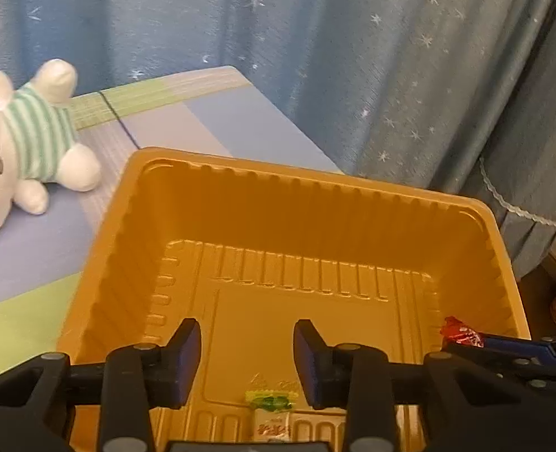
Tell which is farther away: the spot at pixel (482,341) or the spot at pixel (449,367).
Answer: The spot at pixel (482,341) is deeper.
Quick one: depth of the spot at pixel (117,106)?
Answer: Approximately 42.4 cm.
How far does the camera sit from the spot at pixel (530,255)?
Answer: Approximately 121.1 cm.
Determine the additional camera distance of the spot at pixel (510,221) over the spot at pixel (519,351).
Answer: The spot at pixel (510,221) sits 92.9 cm further back.
